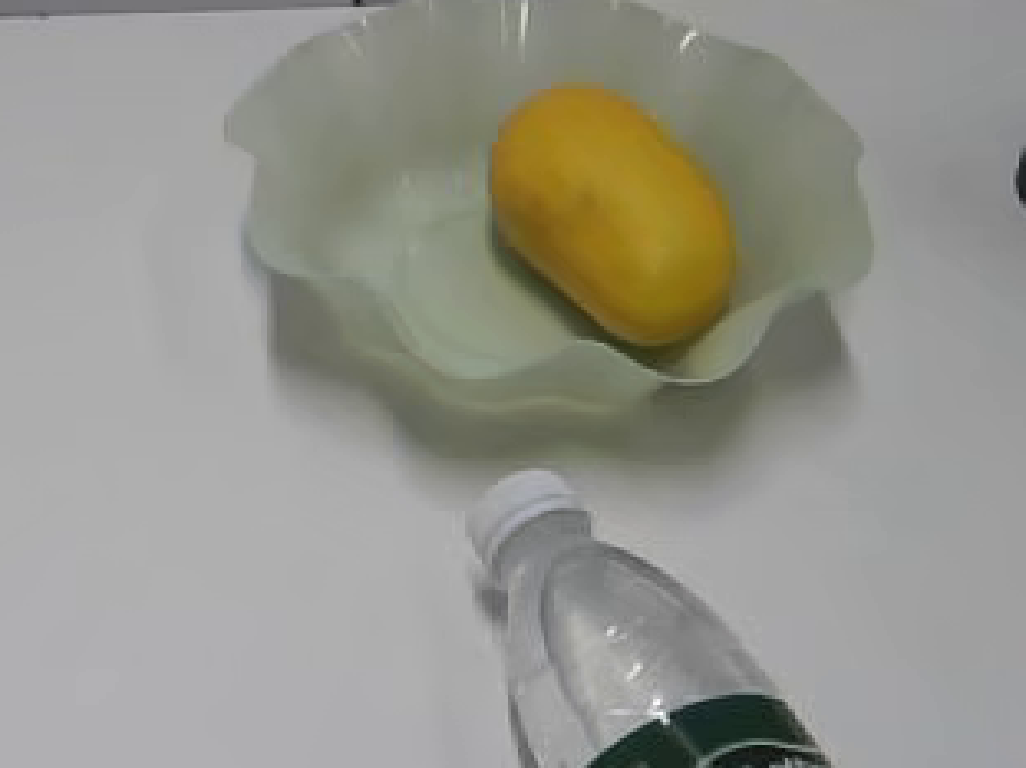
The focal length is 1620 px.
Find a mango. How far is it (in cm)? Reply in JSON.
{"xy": [605, 202], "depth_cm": 51.9}
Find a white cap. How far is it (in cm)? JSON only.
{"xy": [532, 492], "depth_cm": 44.7}
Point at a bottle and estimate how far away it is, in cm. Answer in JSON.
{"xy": [664, 739], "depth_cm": 37.7}
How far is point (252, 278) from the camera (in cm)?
56.7
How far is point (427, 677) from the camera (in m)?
0.447
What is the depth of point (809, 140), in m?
0.541
